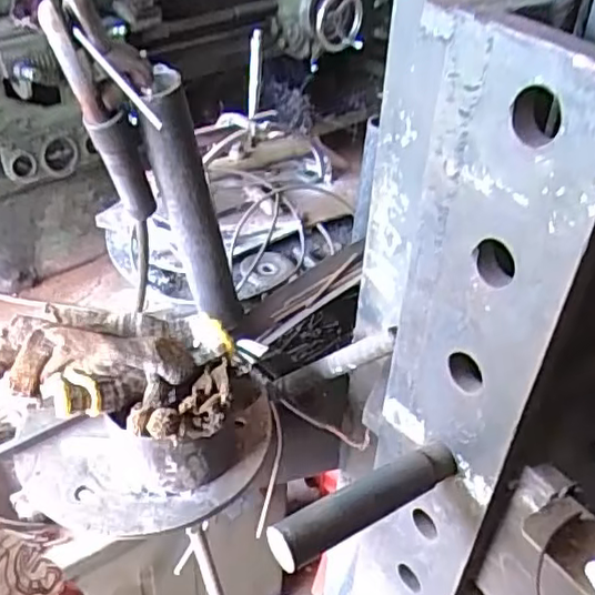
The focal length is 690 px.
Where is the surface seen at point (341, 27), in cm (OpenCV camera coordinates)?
(15.7, -97.7, 258.9)

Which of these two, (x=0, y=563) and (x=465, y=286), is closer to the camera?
(x=0, y=563)

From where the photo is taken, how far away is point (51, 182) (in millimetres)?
2129

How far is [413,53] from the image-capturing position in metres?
0.547

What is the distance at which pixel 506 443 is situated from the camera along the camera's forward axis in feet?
1.600

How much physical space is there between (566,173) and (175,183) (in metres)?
0.394

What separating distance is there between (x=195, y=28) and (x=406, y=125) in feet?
6.511

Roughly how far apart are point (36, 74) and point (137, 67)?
1372 mm

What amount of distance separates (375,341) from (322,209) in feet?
1.628

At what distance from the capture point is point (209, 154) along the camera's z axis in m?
0.987

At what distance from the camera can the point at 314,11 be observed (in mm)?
2530

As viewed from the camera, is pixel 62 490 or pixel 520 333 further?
pixel 62 490

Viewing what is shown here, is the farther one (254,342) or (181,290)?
(181,290)

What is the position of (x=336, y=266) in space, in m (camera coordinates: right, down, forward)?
(0.048, -0.037, 0.855)

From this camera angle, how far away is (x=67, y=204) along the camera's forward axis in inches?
86.93

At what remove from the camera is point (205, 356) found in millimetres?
579

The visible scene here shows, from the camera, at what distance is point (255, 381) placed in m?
0.583

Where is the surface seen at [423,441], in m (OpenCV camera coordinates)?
(0.104, 0.118, 0.561)

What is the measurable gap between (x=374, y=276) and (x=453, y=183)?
0.776 ft

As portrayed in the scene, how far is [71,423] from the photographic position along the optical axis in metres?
0.641

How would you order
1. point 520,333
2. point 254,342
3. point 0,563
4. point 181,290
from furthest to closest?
point 181,290, point 254,342, point 520,333, point 0,563

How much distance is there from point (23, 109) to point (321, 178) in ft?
3.726

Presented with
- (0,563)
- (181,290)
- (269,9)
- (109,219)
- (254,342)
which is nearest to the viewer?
(0,563)
